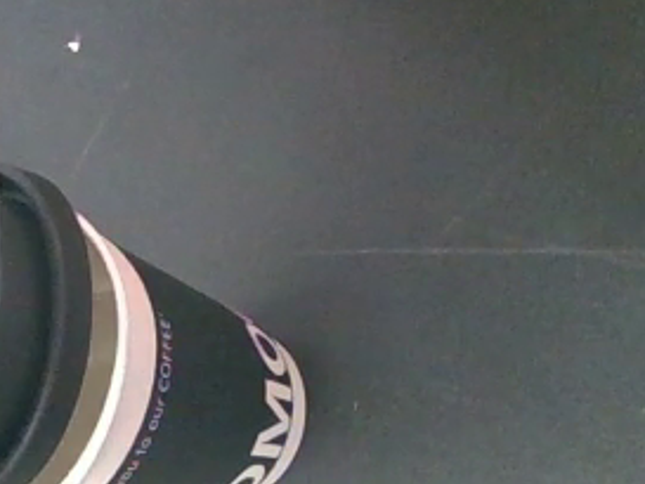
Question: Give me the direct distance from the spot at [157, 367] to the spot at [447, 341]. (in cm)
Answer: Close to 10.2 centimetres.

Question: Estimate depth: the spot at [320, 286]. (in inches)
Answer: Approximately 12.5 inches.

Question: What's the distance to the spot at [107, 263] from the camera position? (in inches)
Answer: I'd say 8.6 inches.

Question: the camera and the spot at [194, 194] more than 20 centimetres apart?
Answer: Yes.

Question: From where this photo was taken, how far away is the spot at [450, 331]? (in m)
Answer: I'd estimate 0.291 metres.

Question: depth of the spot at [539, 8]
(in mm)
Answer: That's 307 millimetres.

